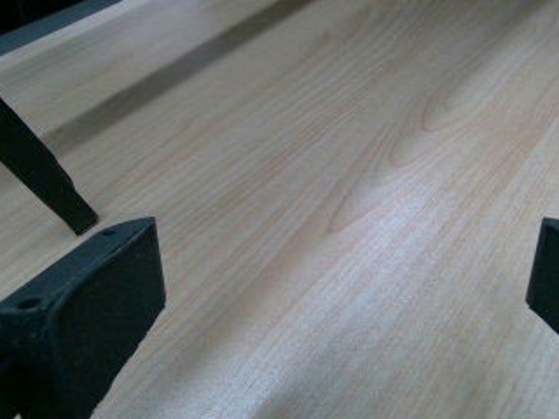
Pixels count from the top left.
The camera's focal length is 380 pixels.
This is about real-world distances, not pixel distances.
(1) Pixel (261, 65) and pixel (346, 61): distance? Spell it out.
Solution: Six centimetres
(2) In the actual world, pixel (245, 89) is how far from pixel (519, 372)? Spell it out.
Solution: Twenty-one centimetres
(3) Between pixel (376, 357) and pixel (432, 217), what's the distance? Spell it out.
Solution: Six centimetres
(4) Compared with pixel (432, 217), is pixel (245, 89) closer to the camera?
Solution: No
